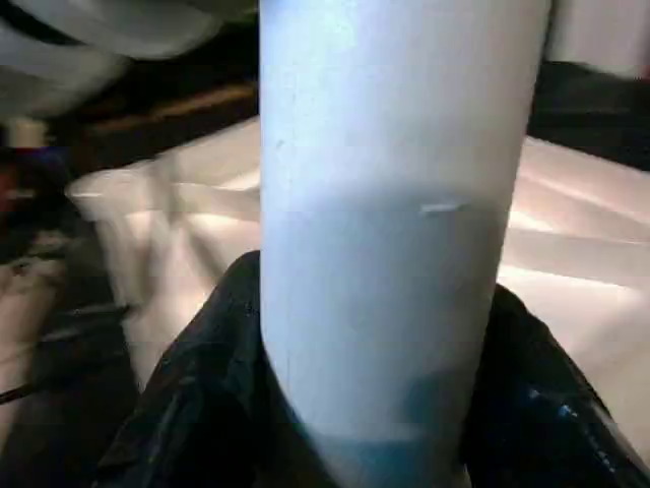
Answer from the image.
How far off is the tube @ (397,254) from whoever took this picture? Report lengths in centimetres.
about 6.0 centimetres
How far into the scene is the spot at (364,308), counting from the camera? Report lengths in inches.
about 2.5 inches
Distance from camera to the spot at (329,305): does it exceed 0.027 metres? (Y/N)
Y
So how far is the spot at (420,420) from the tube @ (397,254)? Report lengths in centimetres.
about 3.1 centimetres
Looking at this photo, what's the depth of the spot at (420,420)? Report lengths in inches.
about 2.7 inches
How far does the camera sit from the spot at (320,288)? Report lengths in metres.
about 0.063 metres
